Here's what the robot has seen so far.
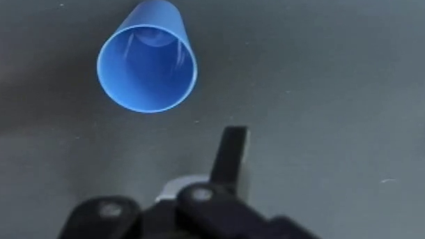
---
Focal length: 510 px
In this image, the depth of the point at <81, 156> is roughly 28 inches.
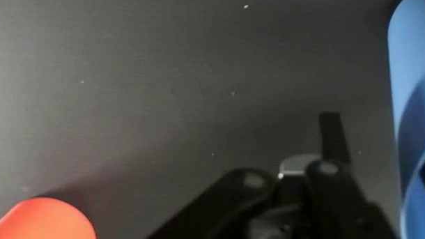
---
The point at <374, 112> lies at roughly 11 inches from the camera.
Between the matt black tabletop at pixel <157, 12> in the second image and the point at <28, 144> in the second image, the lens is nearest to the matt black tabletop at pixel <157, 12> in the second image.
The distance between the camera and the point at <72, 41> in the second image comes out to 12 inches.
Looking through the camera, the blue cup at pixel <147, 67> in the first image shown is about 23 inches away.
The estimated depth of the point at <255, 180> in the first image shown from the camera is 29 inches.
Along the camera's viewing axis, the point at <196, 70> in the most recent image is 12 inches out.
